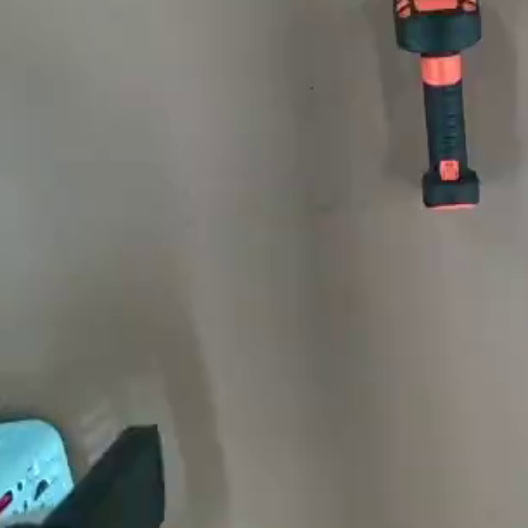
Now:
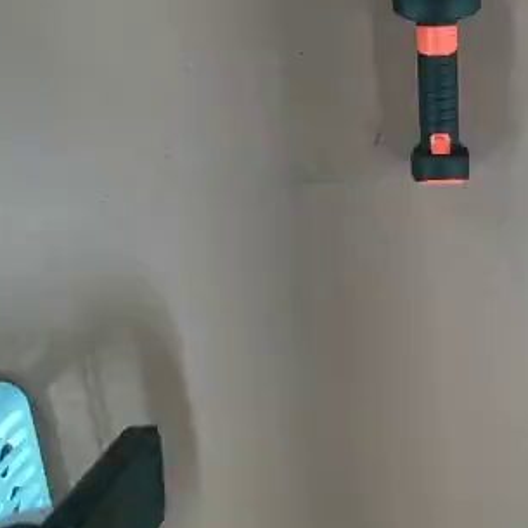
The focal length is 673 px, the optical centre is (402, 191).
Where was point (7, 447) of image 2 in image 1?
[43, 484]
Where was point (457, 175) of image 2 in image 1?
[467, 200]
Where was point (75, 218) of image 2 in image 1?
[101, 258]
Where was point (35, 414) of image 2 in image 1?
[68, 449]
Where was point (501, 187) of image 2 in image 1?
[511, 209]
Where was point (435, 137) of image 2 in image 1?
[444, 164]
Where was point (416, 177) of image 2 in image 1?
[427, 203]
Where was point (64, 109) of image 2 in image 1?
[88, 154]
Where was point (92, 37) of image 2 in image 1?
[112, 83]
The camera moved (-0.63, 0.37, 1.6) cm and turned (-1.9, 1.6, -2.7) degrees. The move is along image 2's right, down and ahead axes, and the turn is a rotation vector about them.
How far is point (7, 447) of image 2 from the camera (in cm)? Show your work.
Same point in image 1: (43, 484)
Lens distortion: small
With the camera's turn undone = (43, 484) rotated by (1.9, -1.6, 2.7) degrees = (11, 445)
Parallax in x = 11 - 7 = 4 px, too small to triangulate
Depth ≈ 59.7 cm
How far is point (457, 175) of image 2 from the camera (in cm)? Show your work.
Same point in image 1: (467, 200)
Lens distortion: small
With the camera's turn undone = (467, 200) rotated by (1.9, -1.6, 2.7) degrees = (448, 180)
Parallax in x = 448 - 457 = -9 px, too small to triangulate
Depth ≈ 54.7 cm
